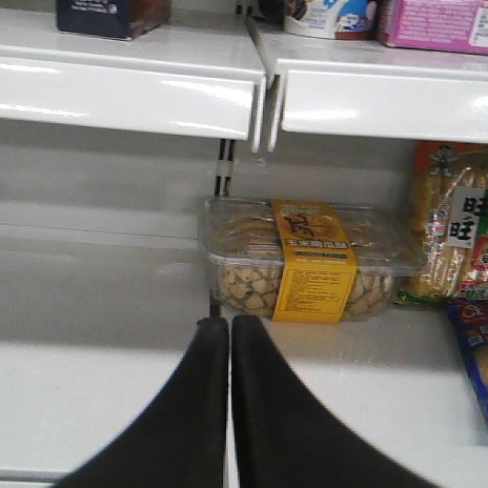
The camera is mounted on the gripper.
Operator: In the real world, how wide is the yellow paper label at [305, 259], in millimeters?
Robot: 75 millimetres
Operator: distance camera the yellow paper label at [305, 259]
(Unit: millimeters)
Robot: 526 millimetres
